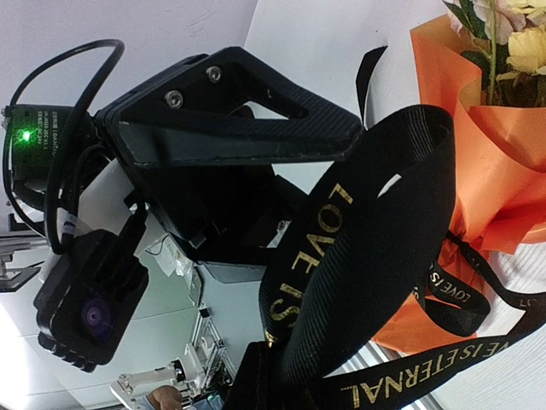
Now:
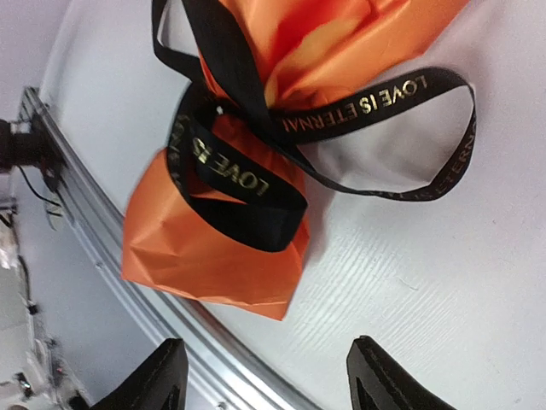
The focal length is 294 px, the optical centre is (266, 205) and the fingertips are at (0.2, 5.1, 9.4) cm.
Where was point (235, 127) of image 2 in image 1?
[452, 253]
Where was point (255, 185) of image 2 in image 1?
[463, 297]
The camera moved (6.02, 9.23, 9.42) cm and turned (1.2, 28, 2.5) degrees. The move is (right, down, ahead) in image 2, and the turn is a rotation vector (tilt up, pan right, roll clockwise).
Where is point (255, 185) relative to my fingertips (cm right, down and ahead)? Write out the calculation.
Match in image 1: (463, 297)
Lens distortion: too large to triangulate
Depth ≈ 16.4 cm
Right of the camera = (x − centre x) × depth / focal length = (255 − 266) × 16.4 / 294 = -0.6 cm
Down from the camera = (y − centre y) × depth / focal length = (185 − 205) × 16.4 / 294 = -1.1 cm
Offset = (right, down, depth) − fingertips = (-0.6, -1.1, 16.4) − (0.2, 5.1, 9.4) = (-0.8, -6.2, 7.0) cm
Would closing now pinch that exact spot? no
